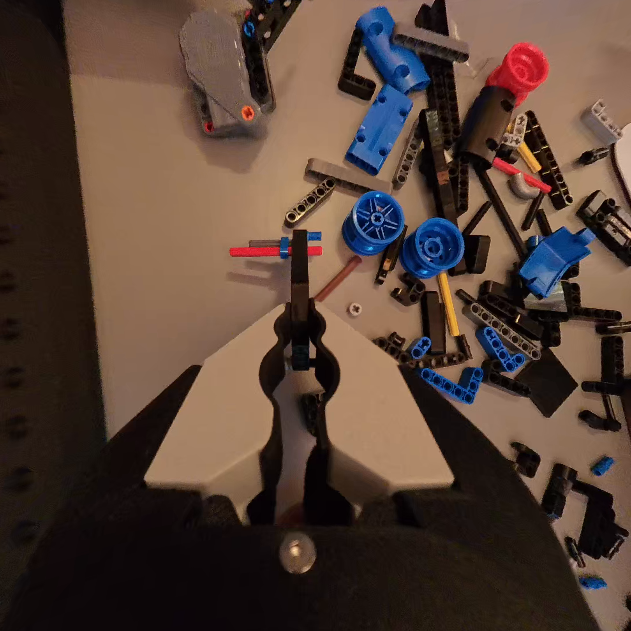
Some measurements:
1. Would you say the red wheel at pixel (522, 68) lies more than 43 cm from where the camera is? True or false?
false
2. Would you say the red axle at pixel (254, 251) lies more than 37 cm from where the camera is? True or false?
false
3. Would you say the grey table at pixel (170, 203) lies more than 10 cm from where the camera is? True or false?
true
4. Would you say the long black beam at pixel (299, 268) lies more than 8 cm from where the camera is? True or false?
true
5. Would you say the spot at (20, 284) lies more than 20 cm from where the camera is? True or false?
false
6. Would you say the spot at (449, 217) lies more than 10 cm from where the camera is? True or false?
true
